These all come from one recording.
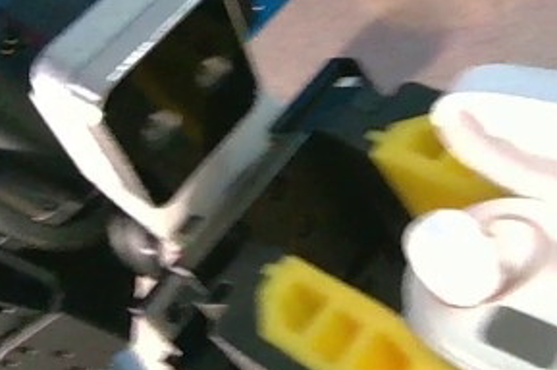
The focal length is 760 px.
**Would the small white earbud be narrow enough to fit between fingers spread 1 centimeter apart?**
Nope

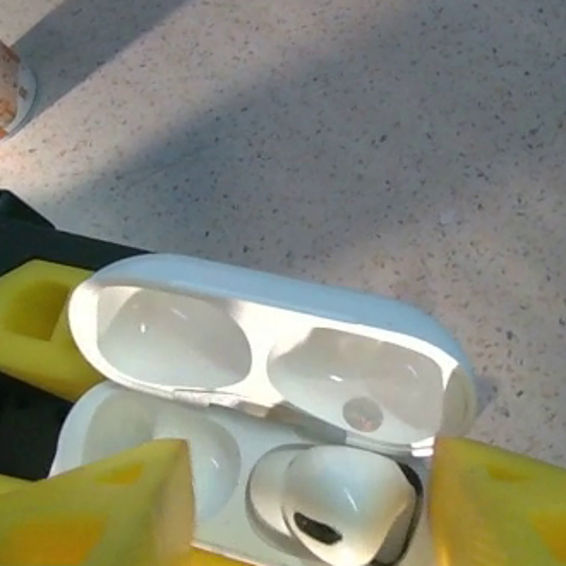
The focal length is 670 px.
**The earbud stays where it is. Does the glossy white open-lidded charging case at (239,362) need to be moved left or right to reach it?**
right

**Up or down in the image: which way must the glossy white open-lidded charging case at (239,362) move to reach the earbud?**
down

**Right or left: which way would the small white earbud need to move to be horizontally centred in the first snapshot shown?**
left

